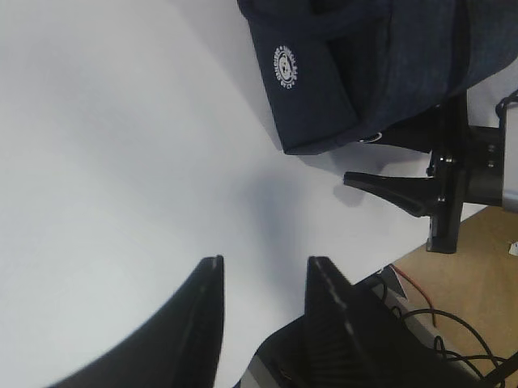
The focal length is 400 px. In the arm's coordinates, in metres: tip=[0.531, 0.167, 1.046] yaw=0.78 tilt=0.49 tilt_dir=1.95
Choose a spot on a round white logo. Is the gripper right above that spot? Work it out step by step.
Round white logo: at (285, 66)
Where the gripper would land: (205, 240)
Offset right in the picture: about 0.056 m
Offset up in the picture: about 0.146 m
Picture right, in the arm's axes = (cos(yaw), sin(yaw)) = (cos(0.78), sin(0.78)) = (0.711, 0.703)
Picture up, in the arm's axes = (-sin(yaw), cos(yaw)) = (-0.703, 0.711)
Move = offset right * picture right + offset up * picture up = 0.056 * (0.711, 0.703) + 0.146 * (-0.703, 0.711) = (-0.063, 0.143) m
New position = tip + move = (0.531, 0.167) + (-0.063, 0.143) = (0.468, 0.310) m
Length of the move = sqrt((-0.063)^2 + 0.143^2) = 0.156 m
Lined up (within 0.02 m)? 0.156 >= 0.02, so no
